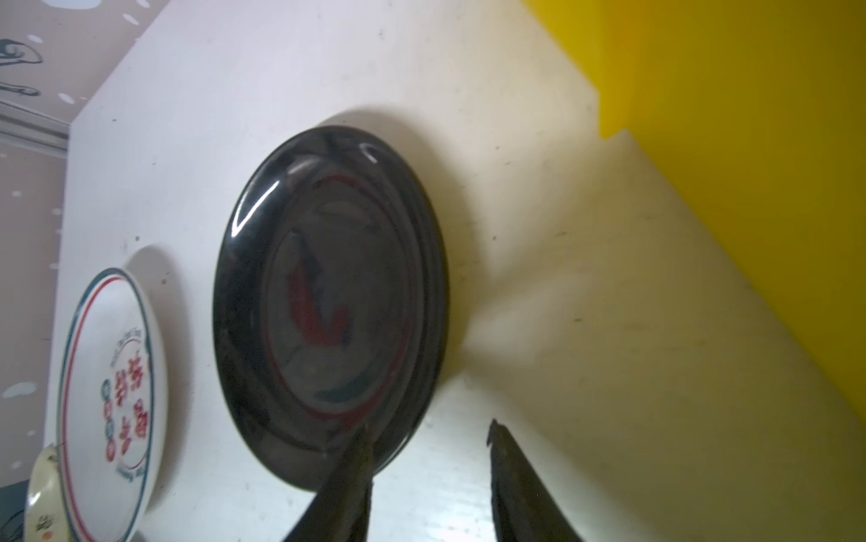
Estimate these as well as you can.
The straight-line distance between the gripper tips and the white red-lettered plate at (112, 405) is 33 cm.
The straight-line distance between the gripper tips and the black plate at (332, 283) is 7 cm.
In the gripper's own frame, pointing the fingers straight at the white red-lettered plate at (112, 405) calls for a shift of 28 cm to the left and 13 cm down.
